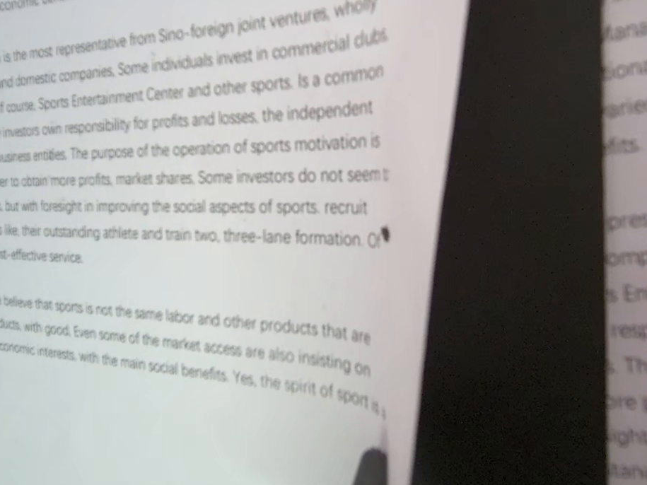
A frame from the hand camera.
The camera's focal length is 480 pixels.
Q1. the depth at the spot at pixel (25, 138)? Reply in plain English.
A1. Measured from the camera, the spot at pixel (25, 138) is 13.8 centimeters away.

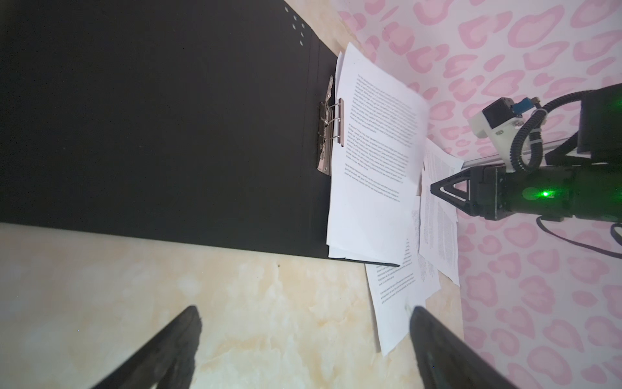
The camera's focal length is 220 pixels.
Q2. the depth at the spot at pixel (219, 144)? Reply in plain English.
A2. Measured from the camera, the spot at pixel (219, 144) is 19.7 centimeters away.

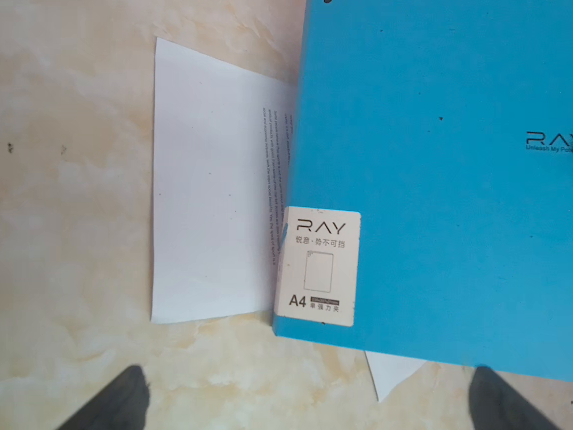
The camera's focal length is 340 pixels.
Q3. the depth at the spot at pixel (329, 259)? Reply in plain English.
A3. Measured from the camera, the spot at pixel (329, 259) is 26.4 centimeters away.

